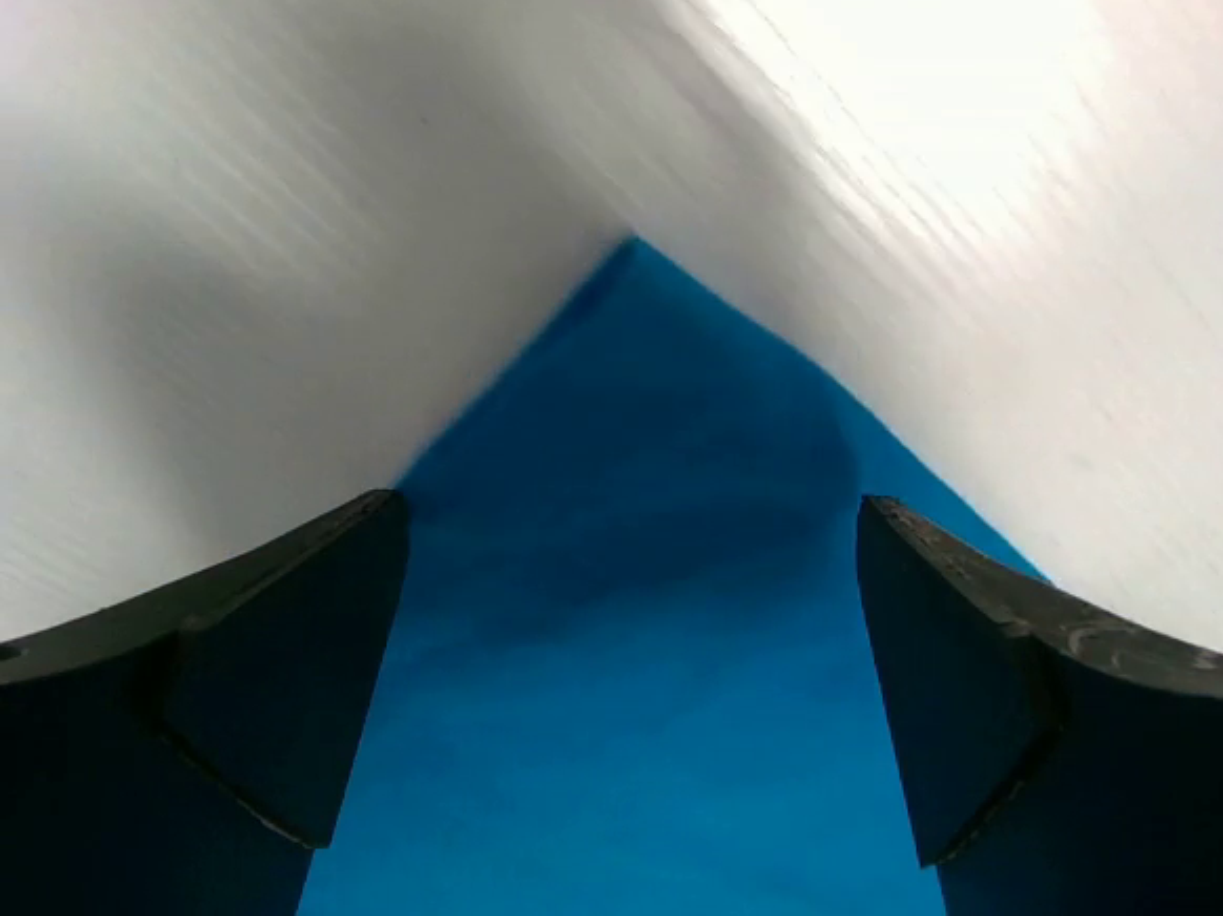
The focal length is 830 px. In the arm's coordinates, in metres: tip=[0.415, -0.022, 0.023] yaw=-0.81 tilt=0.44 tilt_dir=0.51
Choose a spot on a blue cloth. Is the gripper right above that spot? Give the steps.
Blue cloth: at (627, 715)
Spot straight below the gripper: (624, 490)
Gap right in the picture ≈ -0.001 m
Gap up in the picture ≈ -0.059 m
Picture right, in the arm's axes = (cos(yaw), sin(yaw)) = (cos(-0.81), sin(-0.81)) = (0.689, -0.724)
Picture up, in the arm's axes = (-sin(yaw), cos(yaw)) = (0.724, 0.689)
Move = gap right × picture right + gap up × picture up = -0.001 × (0.689, -0.724) + (-0.059) × (0.724, 0.689) = (-0.043, -0.040) m
New position = tip + move = (0.415, -0.022) + (-0.043, -0.040) = (0.372, -0.062) m
Length of the move = √((-0.043)² + (-0.040)²) = 0.059 m
Lined up (within 0.02 m)? 0.059 ≥ 0.02, so no
